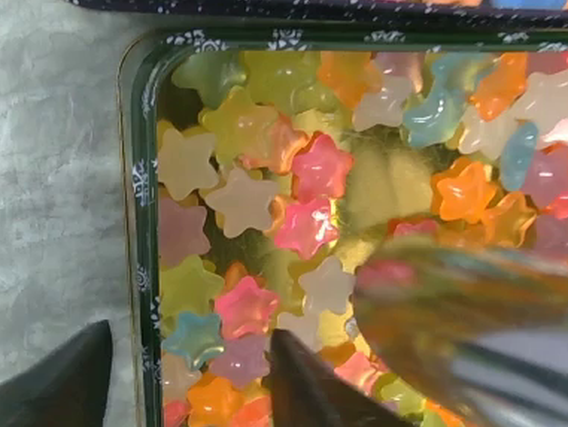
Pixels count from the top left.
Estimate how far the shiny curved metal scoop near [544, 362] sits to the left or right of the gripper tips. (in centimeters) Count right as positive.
8.9
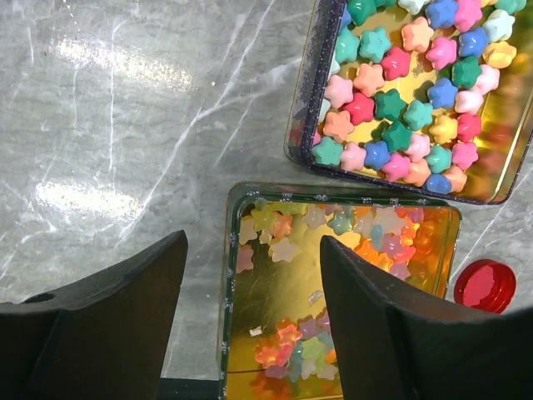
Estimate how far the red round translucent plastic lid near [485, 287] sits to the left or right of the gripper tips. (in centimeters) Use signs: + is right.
23.3
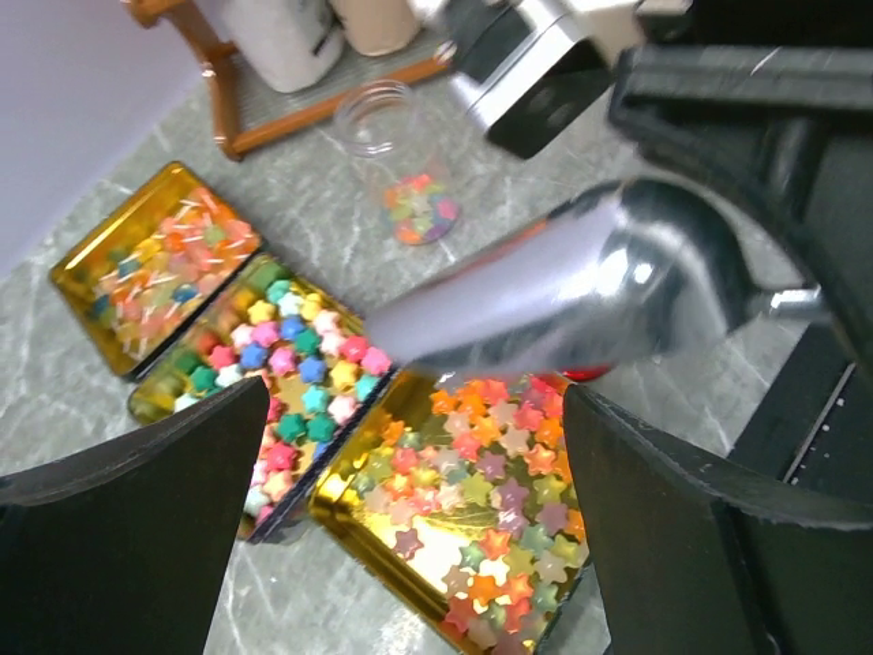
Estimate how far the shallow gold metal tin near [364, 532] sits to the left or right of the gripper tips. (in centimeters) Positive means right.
-4.4
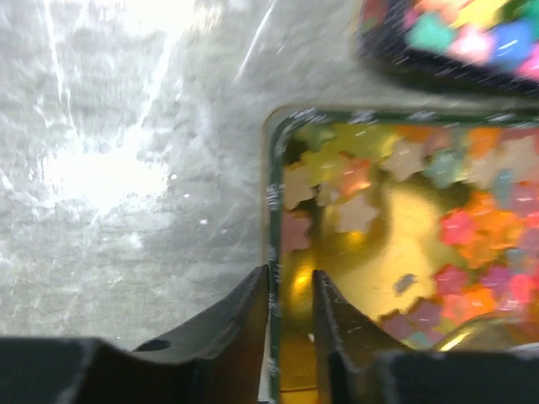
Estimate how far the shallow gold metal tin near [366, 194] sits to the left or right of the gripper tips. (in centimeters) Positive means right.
3.6
